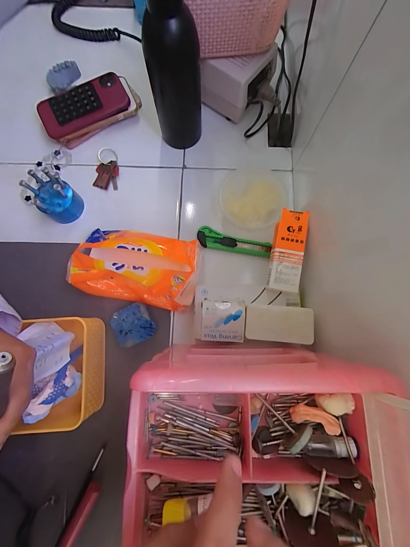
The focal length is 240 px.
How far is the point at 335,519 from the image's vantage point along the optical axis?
15.0 centimetres

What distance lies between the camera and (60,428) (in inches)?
10.84

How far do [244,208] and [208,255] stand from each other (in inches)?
3.73

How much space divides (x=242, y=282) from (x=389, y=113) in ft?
1.242

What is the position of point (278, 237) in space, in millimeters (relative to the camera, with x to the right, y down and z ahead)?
(105, -51, 337)

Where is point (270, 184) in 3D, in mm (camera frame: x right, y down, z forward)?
(108, -147, 392)

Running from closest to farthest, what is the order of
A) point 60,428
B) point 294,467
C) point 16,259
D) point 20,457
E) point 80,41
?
1. point 294,467
2. point 60,428
3. point 20,457
4. point 16,259
5. point 80,41

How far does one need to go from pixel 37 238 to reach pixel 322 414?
444mm

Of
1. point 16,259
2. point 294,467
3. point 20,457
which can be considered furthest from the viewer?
point 16,259

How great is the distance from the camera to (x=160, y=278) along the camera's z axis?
0.318 m

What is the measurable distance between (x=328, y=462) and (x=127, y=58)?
684 mm

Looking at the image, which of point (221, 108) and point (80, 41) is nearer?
point (221, 108)

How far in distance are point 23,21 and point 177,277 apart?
25.65 inches

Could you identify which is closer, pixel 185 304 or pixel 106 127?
pixel 185 304

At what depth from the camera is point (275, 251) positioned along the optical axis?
332mm

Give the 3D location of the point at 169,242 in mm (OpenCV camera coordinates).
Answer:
(-48, -43, 324)

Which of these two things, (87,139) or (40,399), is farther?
(87,139)

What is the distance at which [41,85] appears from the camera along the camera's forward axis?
437 mm

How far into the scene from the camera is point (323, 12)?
14.45 inches

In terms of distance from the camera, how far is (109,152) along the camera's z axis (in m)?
0.414

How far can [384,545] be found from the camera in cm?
13.7

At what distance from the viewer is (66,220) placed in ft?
1.307

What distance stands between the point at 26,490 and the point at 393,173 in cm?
65.9
